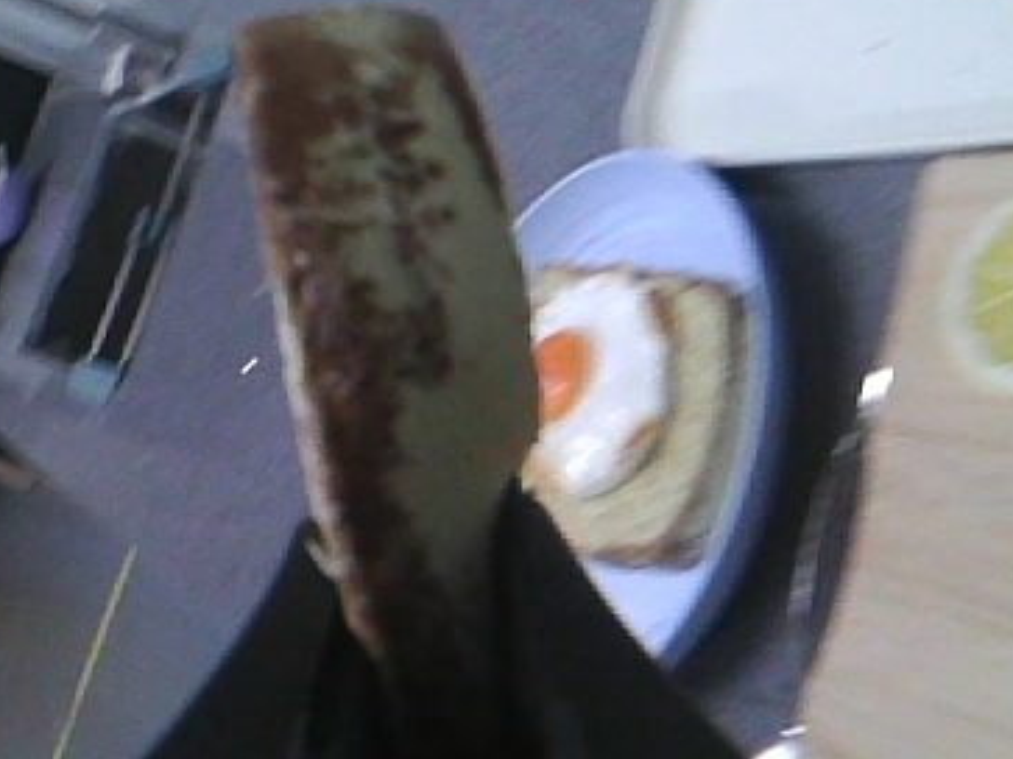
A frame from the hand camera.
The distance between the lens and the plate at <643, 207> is 53cm.
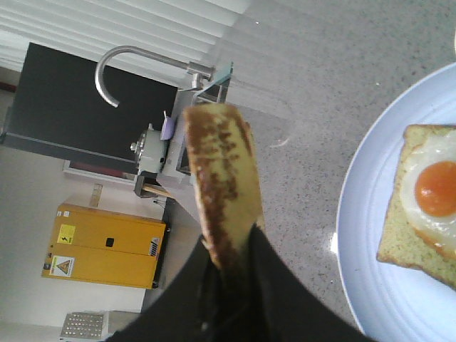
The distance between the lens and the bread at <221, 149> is 9cm.
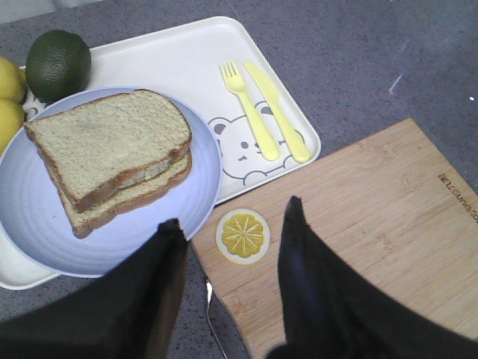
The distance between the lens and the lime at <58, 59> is 40cm.
